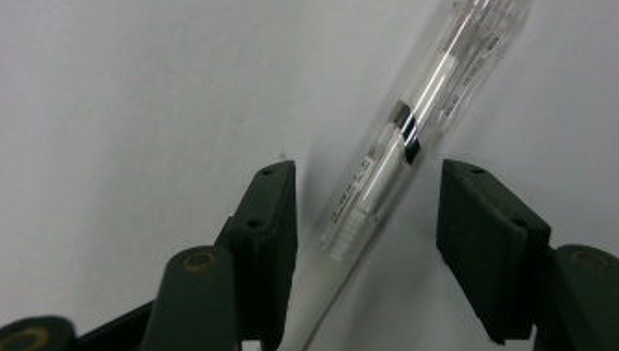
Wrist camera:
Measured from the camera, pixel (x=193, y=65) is 11.8cm away.
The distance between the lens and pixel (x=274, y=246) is 7.1cm.
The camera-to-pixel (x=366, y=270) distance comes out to 11.2cm.
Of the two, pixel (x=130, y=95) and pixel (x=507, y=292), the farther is pixel (x=130, y=95).
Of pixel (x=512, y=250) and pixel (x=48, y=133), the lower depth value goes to pixel (x=512, y=250).
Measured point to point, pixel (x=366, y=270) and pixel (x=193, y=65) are 7.7cm apart.
